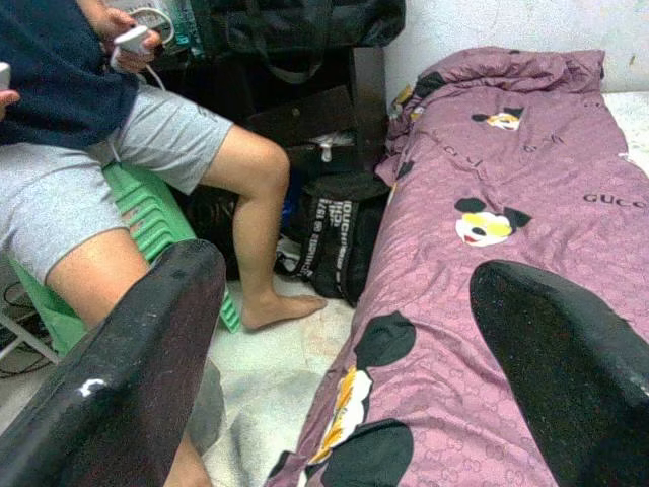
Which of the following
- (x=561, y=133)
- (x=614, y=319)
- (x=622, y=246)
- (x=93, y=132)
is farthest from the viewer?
(x=561, y=133)

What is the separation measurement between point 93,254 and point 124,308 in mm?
596

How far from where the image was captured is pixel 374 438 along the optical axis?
16.39 inches

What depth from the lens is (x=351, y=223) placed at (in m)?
1.089

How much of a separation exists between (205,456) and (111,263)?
50.9cm

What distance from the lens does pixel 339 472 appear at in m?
0.403

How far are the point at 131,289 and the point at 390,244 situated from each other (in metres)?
0.641

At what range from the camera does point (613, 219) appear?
0.638 m

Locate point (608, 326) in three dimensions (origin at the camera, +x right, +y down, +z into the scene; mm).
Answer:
(45, 13, 66)

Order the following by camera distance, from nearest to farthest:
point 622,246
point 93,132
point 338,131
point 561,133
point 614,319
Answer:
point 614,319
point 622,246
point 93,132
point 561,133
point 338,131

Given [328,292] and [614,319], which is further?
[328,292]

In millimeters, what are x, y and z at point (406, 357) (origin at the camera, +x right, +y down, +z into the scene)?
(93, 137, 487)

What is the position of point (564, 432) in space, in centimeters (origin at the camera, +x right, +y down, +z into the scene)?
(4.0, 3.2, 6.9)

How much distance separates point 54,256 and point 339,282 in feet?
2.283

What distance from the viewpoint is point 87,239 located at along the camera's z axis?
58.4cm

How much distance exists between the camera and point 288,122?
1075 millimetres

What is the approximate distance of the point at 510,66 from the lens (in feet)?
3.660

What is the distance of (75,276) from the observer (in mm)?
577

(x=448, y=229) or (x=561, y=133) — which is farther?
(x=561, y=133)

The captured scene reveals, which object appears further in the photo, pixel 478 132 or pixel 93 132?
pixel 478 132

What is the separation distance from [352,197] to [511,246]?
519mm

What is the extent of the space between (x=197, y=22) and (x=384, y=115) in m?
0.592

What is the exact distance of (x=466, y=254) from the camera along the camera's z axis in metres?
0.629
